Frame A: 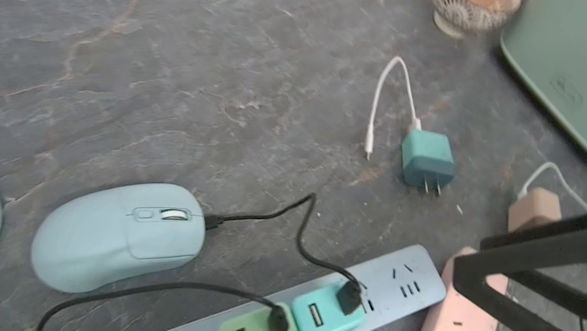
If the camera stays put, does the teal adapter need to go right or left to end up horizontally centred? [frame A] left
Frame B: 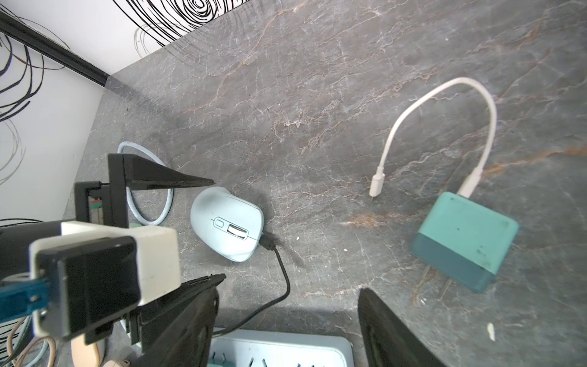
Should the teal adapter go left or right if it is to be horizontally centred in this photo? left
